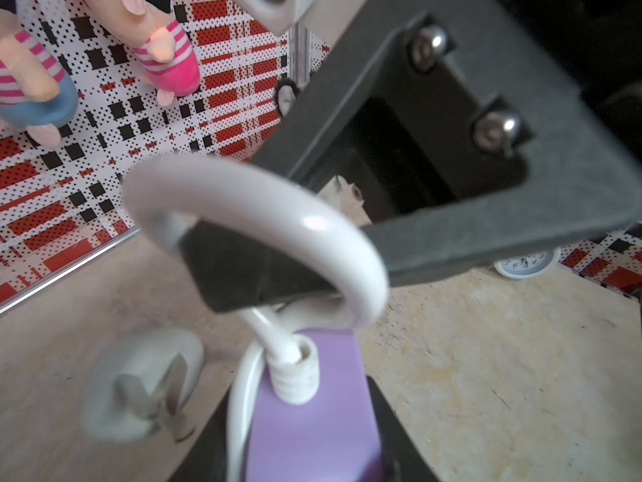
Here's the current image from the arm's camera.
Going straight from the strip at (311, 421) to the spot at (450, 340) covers 369 mm.
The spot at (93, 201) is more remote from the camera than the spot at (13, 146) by 111 mm.
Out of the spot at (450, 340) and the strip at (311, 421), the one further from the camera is the spot at (450, 340).
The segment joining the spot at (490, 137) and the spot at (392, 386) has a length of 337 mm.
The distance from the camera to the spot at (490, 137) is 56 mm.
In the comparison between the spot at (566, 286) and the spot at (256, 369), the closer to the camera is the spot at (256, 369).
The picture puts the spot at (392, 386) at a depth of 334 mm.
